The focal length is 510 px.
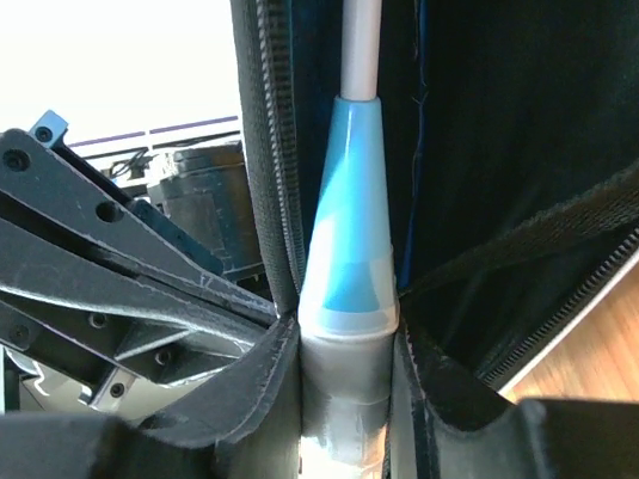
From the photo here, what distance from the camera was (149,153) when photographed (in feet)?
2.13

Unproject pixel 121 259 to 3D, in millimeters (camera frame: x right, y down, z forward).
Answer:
(-65, 7, 171)

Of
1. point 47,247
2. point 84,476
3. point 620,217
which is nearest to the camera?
point 84,476

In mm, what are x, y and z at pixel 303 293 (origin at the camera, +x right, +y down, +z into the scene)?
(-3, 12, 115)

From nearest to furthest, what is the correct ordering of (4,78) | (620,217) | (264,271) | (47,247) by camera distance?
(620,217) < (47,247) < (264,271) < (4,78)

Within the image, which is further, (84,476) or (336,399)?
(336,399)

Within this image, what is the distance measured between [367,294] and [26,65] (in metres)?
0.60

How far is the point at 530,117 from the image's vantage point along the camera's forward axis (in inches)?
5.58

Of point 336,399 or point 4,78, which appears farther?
point 4,78

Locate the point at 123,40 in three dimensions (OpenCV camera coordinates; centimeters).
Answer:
(-21.5, -22.0, 58.2)

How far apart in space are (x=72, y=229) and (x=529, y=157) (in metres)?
0.14

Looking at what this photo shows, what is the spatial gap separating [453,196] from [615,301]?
6.2cm

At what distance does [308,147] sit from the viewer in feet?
0.36

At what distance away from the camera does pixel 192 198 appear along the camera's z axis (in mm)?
322

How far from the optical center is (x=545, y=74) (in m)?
0.14

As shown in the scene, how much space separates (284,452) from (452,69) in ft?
0.38

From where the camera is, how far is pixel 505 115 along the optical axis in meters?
0.15

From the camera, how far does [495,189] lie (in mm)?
152

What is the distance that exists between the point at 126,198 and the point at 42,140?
41 millimetres

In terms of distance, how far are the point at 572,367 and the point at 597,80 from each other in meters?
0.11

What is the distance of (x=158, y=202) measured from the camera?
1.126 ft

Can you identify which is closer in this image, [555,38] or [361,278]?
[361,278]

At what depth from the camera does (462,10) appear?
146mm
